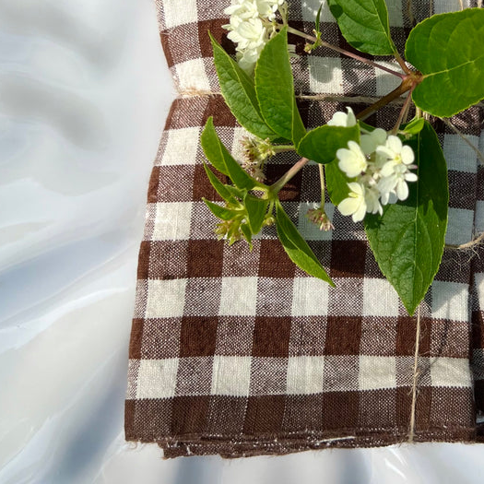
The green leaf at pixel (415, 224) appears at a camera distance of 24.9 centimeters.
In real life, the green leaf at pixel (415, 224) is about 5.9 centimeters long.
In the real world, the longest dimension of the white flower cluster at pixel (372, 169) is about 3.2 centimeters.
